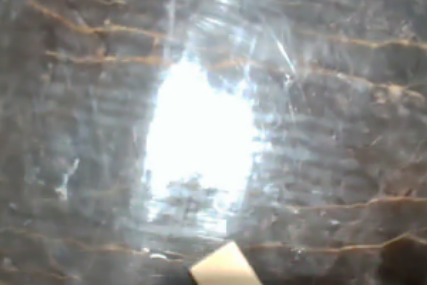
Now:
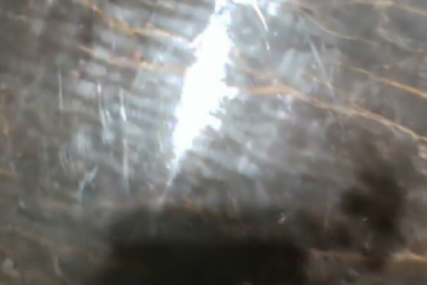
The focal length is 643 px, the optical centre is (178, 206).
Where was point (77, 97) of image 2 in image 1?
[50, 98]
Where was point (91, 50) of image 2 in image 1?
[57, 53]
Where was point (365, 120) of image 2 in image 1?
[321, 77]
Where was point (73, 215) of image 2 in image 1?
[60, 208]
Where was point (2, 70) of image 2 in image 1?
out of view
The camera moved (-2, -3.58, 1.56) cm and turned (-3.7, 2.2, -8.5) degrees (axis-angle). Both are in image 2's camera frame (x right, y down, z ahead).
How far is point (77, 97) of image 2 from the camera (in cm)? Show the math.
Match in image 1: (50, 98)
Lens distortion: small
Without the rotation = (50, 98) rotated by (3.7, -2.2, 8.5) degrees = (43, 34)
Shift in y = 34 - 97 = -63 px
Pixels from centre = 34 - 206 = -172 px
Depth = (focal length * move down - pixels from centre * move ahead) / shift = (643 * (-3.58) - (-172) * 1.56) / (-63) = (-2301.94 - (-268.32)) / (-63) = -2033.62 / (-63) = 32.3 cm
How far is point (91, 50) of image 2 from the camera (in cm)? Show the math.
Match in image 1: (57, 53)
Lens distortion: small
Without the rotation = (57, 53) rotated by (3.7, -2.2, 8.5) degrees = (57, -11)
Shift in y = -11 - 50 = -61 px
Pixels from centre = -11 - 206 = -217 px
Depth = (focal length * move down - pixels from centre * move ahead) / shift = (643 * (-3.58) - (-217) * 1.56) / (-61) = (-2301.94 - (-338.52)) / (-61) = -1963.42 / (-61) = 32.2 cm
